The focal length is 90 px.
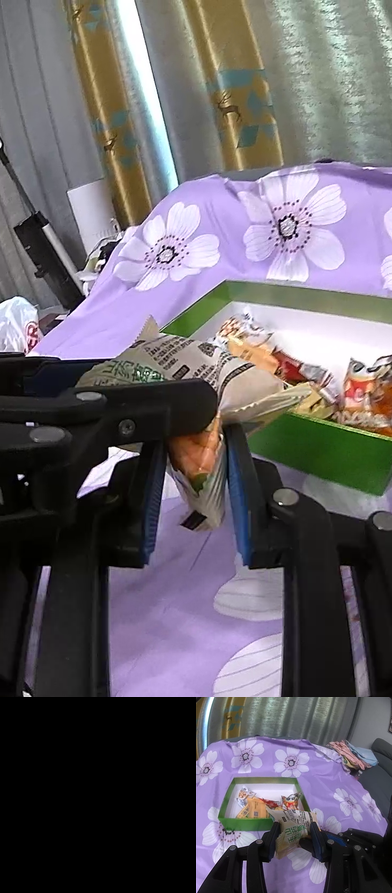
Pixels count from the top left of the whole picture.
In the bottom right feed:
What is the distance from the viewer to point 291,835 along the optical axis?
0.093m

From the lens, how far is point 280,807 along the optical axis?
273 millimetres

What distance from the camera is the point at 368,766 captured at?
59.6cm

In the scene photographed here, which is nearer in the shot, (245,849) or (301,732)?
(245,849)

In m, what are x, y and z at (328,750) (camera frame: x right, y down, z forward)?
(0.255, -0.337, 0.599)

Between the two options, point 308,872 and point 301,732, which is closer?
point 308,872

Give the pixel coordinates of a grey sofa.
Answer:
(389, 772)

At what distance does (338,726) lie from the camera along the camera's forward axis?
2.967 feet

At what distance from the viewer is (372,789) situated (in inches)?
21.85

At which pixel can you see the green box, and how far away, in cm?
(243, 825), 21.5 cm

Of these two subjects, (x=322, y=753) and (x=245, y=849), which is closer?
(x=245, y=849)

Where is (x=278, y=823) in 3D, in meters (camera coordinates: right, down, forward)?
(-0.018, 0.033, 0.102)

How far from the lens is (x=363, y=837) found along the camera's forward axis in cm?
10.2

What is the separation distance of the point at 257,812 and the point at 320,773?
49.1 centimetres

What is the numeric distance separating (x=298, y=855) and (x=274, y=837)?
18.0cm

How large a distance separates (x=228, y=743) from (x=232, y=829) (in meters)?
0.475

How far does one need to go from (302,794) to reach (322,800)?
0.468 ft

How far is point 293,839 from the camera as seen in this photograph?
9.5 centimetres

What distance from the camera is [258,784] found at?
0.363 m

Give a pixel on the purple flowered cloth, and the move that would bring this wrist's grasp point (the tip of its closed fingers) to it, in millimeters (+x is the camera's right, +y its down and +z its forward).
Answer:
(326, 781), offset (207, -128, 434)
